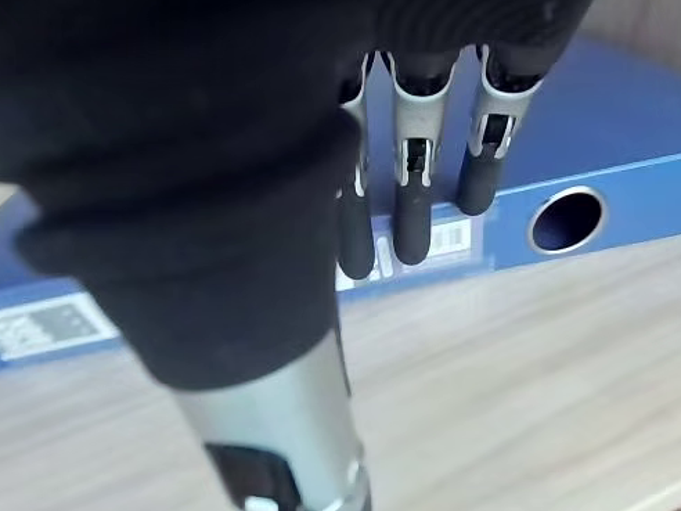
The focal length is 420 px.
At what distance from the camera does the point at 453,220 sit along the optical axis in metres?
0.145

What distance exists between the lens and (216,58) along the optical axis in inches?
1.65

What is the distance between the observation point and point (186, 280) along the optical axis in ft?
0.153

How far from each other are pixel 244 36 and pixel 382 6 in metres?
0.022

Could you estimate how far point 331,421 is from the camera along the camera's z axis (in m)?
0.062

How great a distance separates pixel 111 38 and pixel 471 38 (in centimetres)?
4.7

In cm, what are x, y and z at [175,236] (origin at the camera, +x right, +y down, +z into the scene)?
(-1.7, -0.2, 4.4)

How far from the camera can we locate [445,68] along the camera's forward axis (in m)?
0.094

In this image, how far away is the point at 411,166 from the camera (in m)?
0.117

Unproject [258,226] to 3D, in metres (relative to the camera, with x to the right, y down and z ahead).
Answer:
(-0.009, -0.003, 0.046)

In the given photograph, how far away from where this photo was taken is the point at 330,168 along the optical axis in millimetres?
51

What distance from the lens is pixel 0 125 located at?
4.3cm

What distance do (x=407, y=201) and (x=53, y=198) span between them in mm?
95

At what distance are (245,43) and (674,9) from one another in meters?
0.277

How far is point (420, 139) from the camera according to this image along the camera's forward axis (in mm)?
109

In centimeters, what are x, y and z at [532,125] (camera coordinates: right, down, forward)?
(7.9, -5.3, 17.4)

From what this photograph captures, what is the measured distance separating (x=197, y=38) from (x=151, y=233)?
0.019 m
